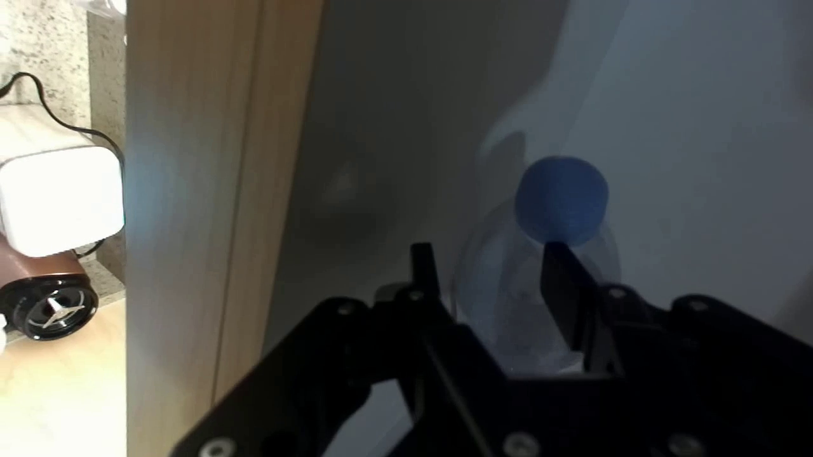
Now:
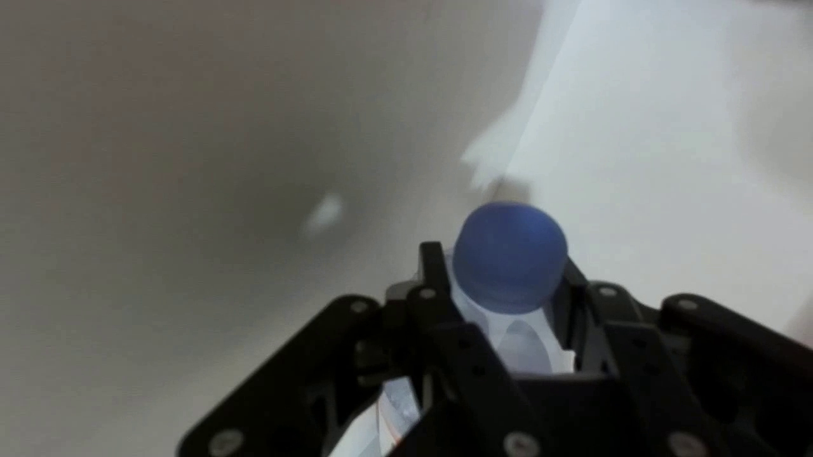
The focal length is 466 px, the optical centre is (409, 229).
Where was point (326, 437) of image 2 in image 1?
on the gripper
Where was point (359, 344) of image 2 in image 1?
on the gripper
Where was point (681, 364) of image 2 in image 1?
on the gripper
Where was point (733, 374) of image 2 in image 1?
on the gripper
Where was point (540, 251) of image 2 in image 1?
moved
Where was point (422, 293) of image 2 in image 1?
on the gripper
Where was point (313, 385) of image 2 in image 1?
on the gripper
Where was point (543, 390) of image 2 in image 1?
on the gripper
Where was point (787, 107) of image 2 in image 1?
out of view
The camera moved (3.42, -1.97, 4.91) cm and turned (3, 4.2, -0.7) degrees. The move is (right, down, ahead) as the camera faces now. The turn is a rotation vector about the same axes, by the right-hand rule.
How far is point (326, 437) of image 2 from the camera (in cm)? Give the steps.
Match in image 1: it moves with the camera, so can't triangulate
Depth: about 9.8 cm
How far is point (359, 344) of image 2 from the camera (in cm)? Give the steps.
Match in image 1: it moves with the camera, so can't triangulate
Depth: about 11.1 cm
